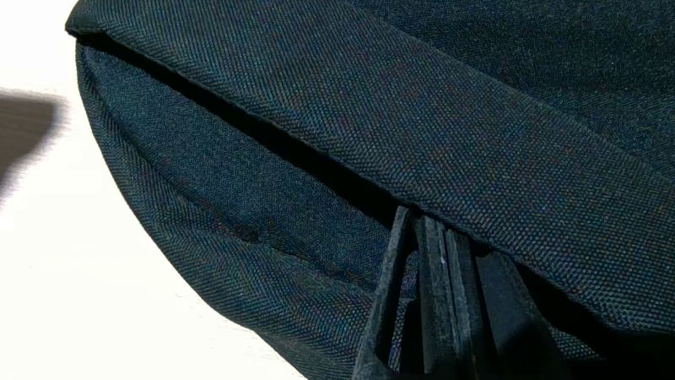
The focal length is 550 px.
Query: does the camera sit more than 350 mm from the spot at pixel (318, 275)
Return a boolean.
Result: False
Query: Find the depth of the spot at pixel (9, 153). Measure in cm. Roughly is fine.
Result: Approx. 27 cm.
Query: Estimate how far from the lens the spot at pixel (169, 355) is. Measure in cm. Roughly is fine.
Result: Approx. 21 cm.
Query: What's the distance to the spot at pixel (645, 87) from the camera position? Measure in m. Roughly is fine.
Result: Approx. 0.15 m.
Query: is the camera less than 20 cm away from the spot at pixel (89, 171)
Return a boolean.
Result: False
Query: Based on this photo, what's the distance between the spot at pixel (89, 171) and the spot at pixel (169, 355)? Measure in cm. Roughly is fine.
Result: Approx. 10 cm.
